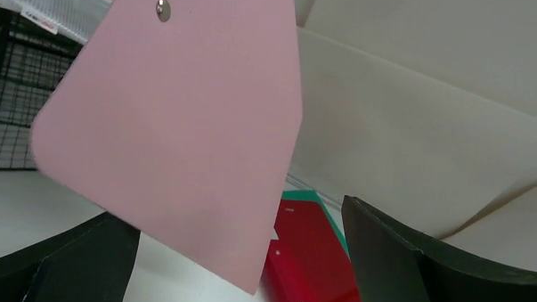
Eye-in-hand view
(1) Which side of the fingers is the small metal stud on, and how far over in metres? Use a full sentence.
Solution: I need to move sideways to line up with the small metal stud, and the move is 0.028m left.
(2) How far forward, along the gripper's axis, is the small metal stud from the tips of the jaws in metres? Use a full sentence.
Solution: The remaining forward travel before the fingers are even with the small metal stud is 0.046m.
